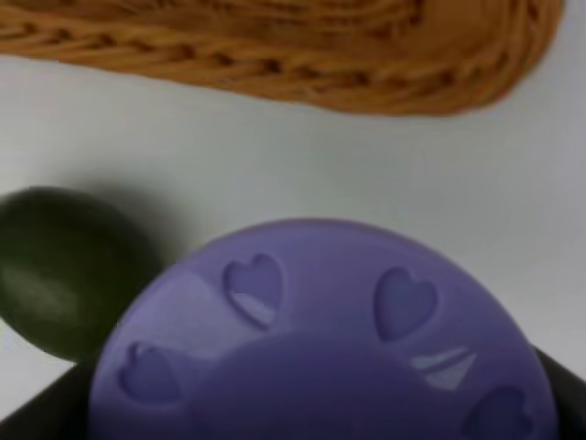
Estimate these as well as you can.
<question>If I'm looking through this camera, how far away is the surface at (228, 196)? Roughly is fine. Write numbers in words.</question>
<answer>two hundred forty-five millimetres</answer>
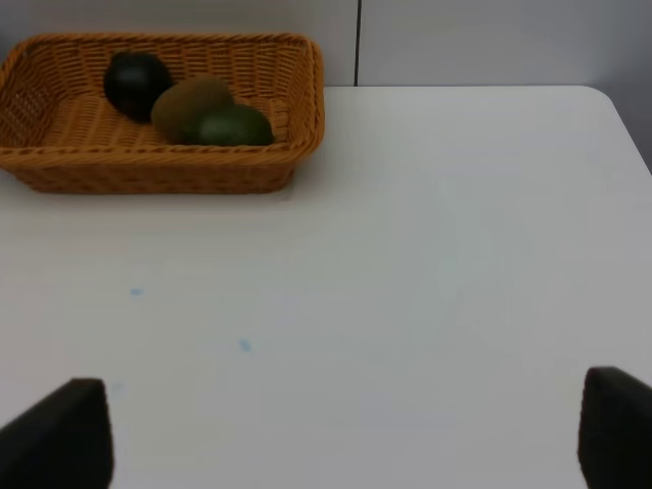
<question>If I'm looking through this camera, how far away is the surface at (596, 131)? Roughly is fine. Write numbers in words.</question>
<answer>six hundred thirty-three millimetres</answer>
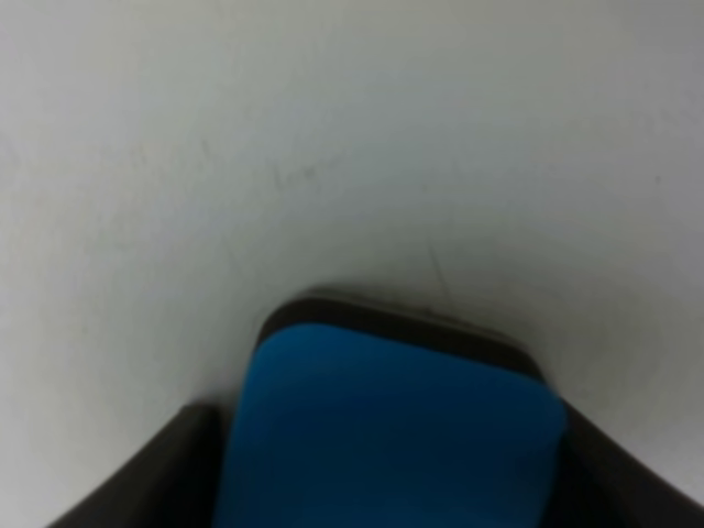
<question>If I'm looking through this camera, how far away is the surface at (468, 279)? Roughly is fine. Write numbers in words.</question>
<answer>one hundred sixteen millimetres</answer>
